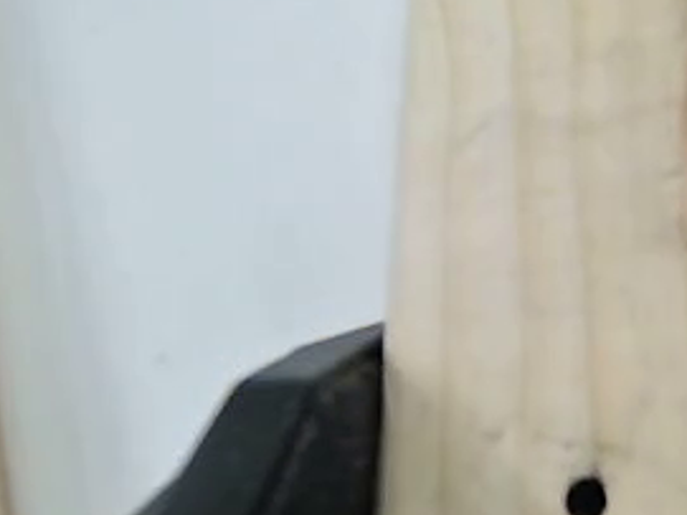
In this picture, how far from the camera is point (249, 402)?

Point (249, 402) sits about 2.8 inches away.

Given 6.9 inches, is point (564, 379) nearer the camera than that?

yes

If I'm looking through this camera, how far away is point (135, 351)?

Its depth is about 4.7 inches.

